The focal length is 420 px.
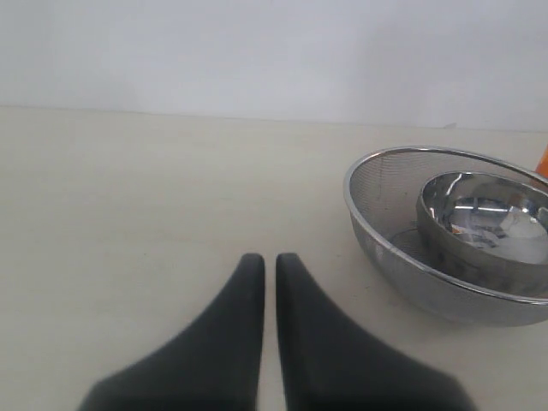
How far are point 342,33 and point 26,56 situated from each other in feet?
1.535

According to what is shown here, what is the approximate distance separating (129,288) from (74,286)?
0.043m

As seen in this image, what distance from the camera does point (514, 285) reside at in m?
0.262

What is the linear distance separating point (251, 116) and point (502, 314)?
510 mm

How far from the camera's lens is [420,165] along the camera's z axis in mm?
376

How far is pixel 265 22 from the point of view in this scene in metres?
0.607

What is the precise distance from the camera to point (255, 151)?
0.575 m

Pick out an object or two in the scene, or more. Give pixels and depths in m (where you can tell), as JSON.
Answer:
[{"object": "colander", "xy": [385, 222], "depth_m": 0.373}, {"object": "bowl", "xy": [479, 214]}]

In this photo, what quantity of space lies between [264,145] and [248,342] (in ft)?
1.728

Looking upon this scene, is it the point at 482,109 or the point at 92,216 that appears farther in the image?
the point at 482,109

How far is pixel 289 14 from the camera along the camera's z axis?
60.1 cm

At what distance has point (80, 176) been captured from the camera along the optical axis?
1.596ft

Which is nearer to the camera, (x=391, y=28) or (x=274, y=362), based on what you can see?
(x=274, y=362)

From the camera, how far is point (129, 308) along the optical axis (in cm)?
31.9

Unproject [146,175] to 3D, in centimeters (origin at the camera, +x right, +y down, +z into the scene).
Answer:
(-14.8, -1.4, 49.8)

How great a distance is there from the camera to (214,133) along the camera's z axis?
62.3cm

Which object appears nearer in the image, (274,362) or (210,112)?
(274,362)

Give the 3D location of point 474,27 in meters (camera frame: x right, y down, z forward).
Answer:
(0.292, -0.229, 0.614)
